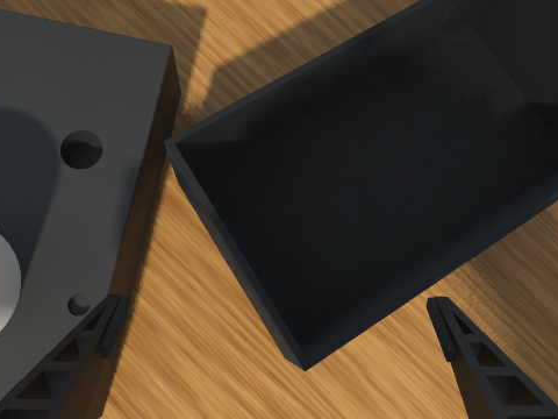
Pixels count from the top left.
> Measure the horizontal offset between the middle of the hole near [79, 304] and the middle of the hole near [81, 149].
6.2 centimetres
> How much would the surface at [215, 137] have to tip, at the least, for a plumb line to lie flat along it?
0 deg
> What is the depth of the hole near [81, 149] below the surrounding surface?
1.5 centimetres
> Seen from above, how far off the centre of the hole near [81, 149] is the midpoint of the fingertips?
9.8 centimetres
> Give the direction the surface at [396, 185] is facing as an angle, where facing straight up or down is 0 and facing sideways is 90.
0 deg
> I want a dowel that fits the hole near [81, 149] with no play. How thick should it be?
1.7 centimetres
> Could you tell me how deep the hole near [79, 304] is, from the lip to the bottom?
0.4 centimetres
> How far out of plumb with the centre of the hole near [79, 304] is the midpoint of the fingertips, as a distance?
7.2 centimetres
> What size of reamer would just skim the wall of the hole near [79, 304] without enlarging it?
0.9 centimetres
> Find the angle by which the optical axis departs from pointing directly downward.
14 deg
